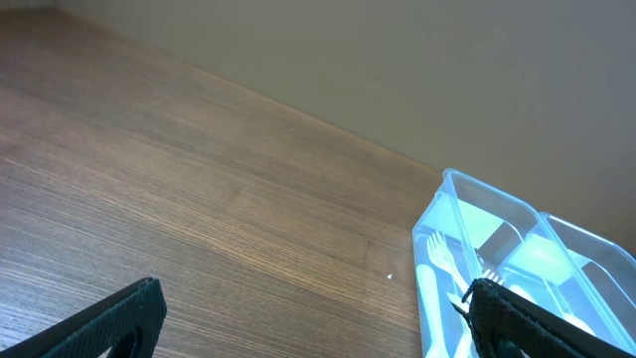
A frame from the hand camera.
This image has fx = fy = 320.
The distance from the camera to the fork container at <484, 222> is 16.5 inches.
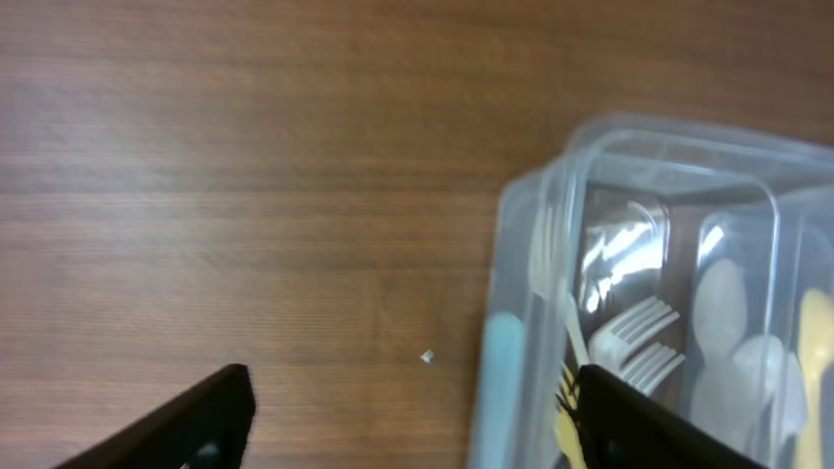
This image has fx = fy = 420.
The distance from the camera to the yellow spoon at <815, 353> is 10.8 inches.
